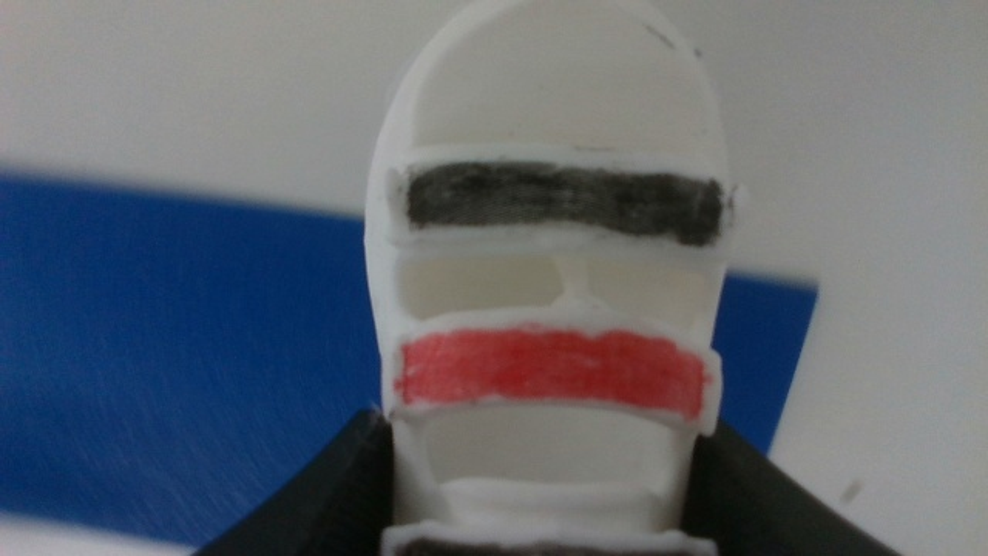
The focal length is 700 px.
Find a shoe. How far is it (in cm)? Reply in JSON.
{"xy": [550, 246], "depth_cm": 8.7}
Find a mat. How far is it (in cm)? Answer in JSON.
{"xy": [170, 355], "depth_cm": 16.7}
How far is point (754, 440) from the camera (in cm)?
17.0
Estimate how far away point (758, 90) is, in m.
0.15
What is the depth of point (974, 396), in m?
0.17
